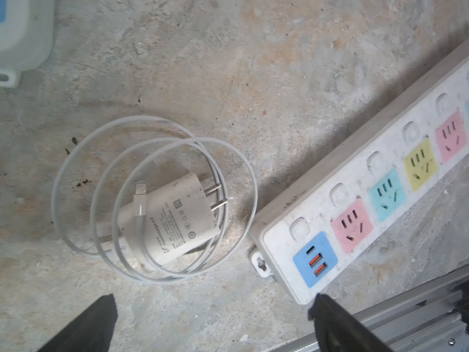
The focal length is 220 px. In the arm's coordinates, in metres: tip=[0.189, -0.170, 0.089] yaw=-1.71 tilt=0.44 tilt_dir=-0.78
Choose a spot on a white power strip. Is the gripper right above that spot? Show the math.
White power strip: pixel (385, 190)
Where the gripper would land: (189, 248)
Error right in the image ≈ 0.171 m
Error up in the image ≈ 0.030 m
Image right, in the arm's axes = (cos(yaw), sin(yaw)) = (cos(-1.71), sin(-1.71)) = (-0.139, -0.990)
Image up, in the arm's axes = (-sin(yaw), cos(yaw)) = (0.990, -0.139)
Move = error right * image right + error up * image up = 0.171 * (-0.139, -0.990) + 0.030 * (0.990, -0.139) = (0.006, -0.173) m
New position = tip + move = (0.189, -0.170) + (0.006, -0.173) = (0.195, -0.343) m
Length of the move = sqrt(0.006^2 + (-0.173)^2) = 0.173 m
Lined up (within 0.02 m)? 0.173 >= 0.02, so no
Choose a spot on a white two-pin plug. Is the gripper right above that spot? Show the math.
White two-pin plug: pixel (170, 217)
Where the gripper would land: (189, 248)
Error right in the image ≈ -0.012 m
Error up in the image ≈ 0.022 m
Image right, in the arm's axes = (cos(yaw), sin(yaw)) = (cos(-1.71), sin(-1.71)) = (-0.139, -0.990)
Image up, in the arm's axes = (-sin(yaw), cos(yaw)) = (0.990, -0.139)
Move = error right * image right + error up * image up = -0.012 * (-0.139, -0.990) + 0.022 * (0.990, -0.139) = (0.023, 0.009) m
New position = tip + move = (0.189, -0.170) + (0.023, 0.009) = (0.212, -0.161) m
Length of the move = sqrt(0.023^2 + 0.009^2) = 0.025 m
Lined up (within 0.02 m)? 0.025 >= 0.02, so no
